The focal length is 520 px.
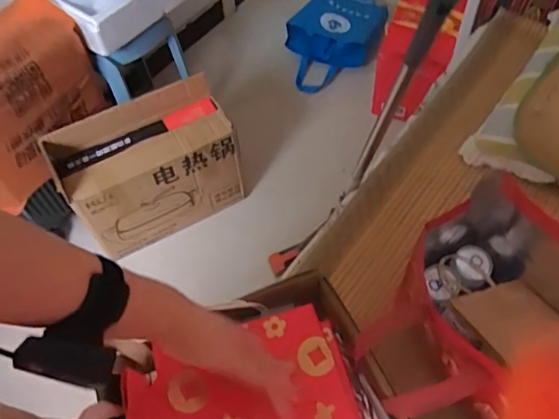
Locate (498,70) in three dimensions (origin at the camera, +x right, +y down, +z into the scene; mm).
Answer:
(489, -310, 1151)

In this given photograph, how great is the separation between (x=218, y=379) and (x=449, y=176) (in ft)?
2.119

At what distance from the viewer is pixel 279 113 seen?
6.293 feet

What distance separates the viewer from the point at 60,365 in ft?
1.361

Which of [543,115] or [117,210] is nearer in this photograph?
[543,115]

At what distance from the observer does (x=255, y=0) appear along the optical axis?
2.079 metres

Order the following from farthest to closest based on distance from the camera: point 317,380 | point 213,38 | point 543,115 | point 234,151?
point 213,38 → point 234,151 → point 543,115 → point 317,380

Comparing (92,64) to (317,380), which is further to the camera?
(92,64)

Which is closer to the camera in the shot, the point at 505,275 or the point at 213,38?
the point at 505,275

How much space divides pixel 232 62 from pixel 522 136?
122.2 centimetres

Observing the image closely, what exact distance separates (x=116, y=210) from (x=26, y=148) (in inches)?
10.21

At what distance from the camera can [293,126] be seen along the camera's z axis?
190.6 cm

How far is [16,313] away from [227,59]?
1.701 meters

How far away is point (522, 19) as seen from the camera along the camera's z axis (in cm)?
121.2

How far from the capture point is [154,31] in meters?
1.424

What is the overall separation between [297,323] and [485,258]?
15.01 inches

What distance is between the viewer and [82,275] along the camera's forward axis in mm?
414

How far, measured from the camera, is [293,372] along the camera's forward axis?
588 millimetres

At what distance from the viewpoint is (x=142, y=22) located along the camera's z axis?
135.6 centimetres

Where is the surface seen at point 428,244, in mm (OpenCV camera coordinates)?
(220, 51, 763)

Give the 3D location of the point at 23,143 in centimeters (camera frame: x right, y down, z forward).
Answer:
(-61.5, -15.8, 128.6)

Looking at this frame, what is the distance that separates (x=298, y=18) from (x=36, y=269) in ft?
5.417

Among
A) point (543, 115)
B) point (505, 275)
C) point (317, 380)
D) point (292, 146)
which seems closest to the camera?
point (317, 380)
